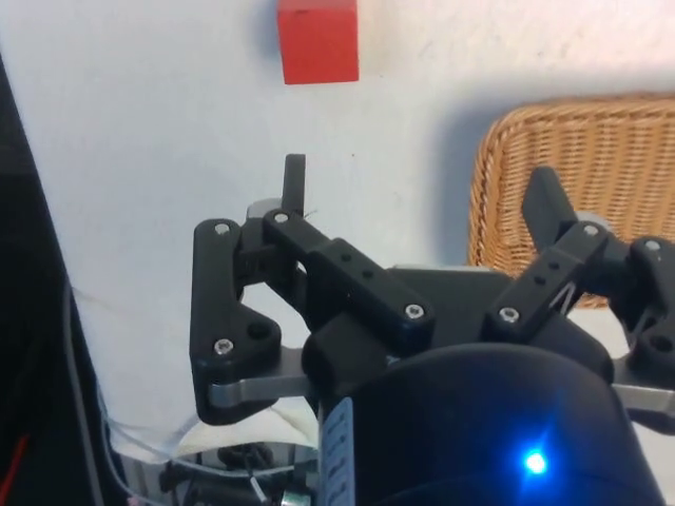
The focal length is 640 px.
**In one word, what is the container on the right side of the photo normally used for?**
Storage

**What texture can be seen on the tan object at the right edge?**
A woven wicker texture

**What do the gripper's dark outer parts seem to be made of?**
They seem to be made of black plastic or coated metal.

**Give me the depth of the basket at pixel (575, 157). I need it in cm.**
50.8

